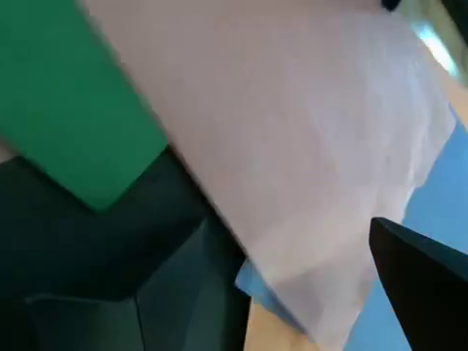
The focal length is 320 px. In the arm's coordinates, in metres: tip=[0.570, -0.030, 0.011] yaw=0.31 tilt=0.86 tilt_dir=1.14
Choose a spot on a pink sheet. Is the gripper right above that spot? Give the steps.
Pink sheet: at (288, 84)
Spot straight below the gripper: (280, 231)
Offset right in the image ≈ 0.005 m
Offset up in the image ≈ 0.060 m
Image right, in the arm's axes = (cos(yaw), sin(yaw)) = (cos(0.31), sin(0.31)) = (0.952, 0.305)
Image up, in the arm's axes = (-sin(yaw), cos(yaw)) = (-0.305, 0.952)
Move = offset right * image right + offset up * image up = 0.005 * (0.952, 0.305) + 0.060 * (-0.305, 0.952) = (-0.014, 0.059) m
Target = tip + move = (0.570, -0.030) + (-0.014, 0.059) = (0.556, 0.029) m
Length of the move = sqrt((-0.014)^2 + 0.059^2) = 0.061 m
Lined up (within 0.02 m)? 0.061 >= 0.02, so no
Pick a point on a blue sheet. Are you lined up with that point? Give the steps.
Blue sheet: at (457, 209)
Spot straight below the gripper: (280, 231)
Offset right in the image ≈ 0.185 m
Offset up in the image ≈ 0.025 m
Image right, in the arm's axes = (cos(yaw), sin(yaw)) = (cos(0.31), sin(0.31)) = (0.952, 0.305)
Image up, in the arm's axes = (-sin(yaw), cos(yaw)) = (-0.305, 0.952)
Move = offset right * image right + offset up * image up = 0.185 * (0.952, 0.305) + 0.025 * (-0.305, 0.952) = (0.168, 0.080) m
Target = tip + move = (0.570, -0.030) + (0.168, 0.080) = (0.738, 0.050) m
Length of the move = sqrt(0.168^2 + 0.080^2) = 0.186 m
Lined up (within 0.02 m)? 0.186 >= 0.02, so no
